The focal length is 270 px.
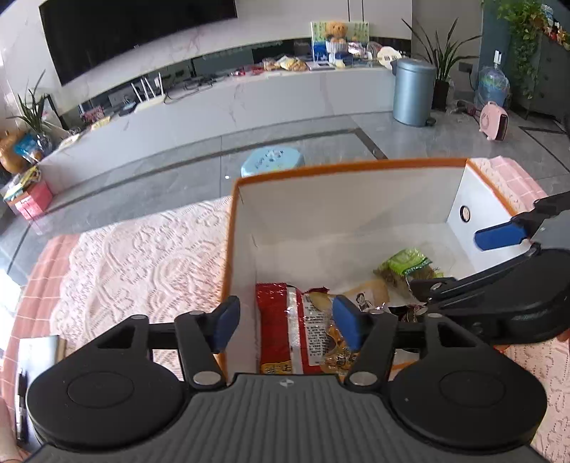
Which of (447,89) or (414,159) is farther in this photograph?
(447,89)

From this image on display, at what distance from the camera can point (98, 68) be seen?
3.581ft

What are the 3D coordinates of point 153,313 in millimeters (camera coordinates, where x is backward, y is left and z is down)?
(-300, 170, 97)

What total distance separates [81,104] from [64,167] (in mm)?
448

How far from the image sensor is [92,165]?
1.343 m

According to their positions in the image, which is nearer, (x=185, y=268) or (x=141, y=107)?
(x=185, y=268)

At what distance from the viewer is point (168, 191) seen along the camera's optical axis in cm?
116.8

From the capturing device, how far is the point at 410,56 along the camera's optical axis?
1.400 metres

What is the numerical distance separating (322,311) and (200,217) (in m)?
0.252

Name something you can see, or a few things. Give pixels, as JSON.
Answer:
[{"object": "cream lace overlay", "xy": [142, 256]}]

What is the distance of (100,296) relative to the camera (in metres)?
0.322

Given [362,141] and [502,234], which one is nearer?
[502,234]

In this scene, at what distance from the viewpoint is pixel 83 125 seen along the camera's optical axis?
131.9 cm

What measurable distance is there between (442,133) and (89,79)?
7.354 ft

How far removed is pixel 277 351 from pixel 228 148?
128.8 cm

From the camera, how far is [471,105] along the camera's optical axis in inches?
60.91

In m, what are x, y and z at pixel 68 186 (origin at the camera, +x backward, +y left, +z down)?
(-1.384, 1.540, -0.362)

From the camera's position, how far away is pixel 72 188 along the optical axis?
137.8 centimetres
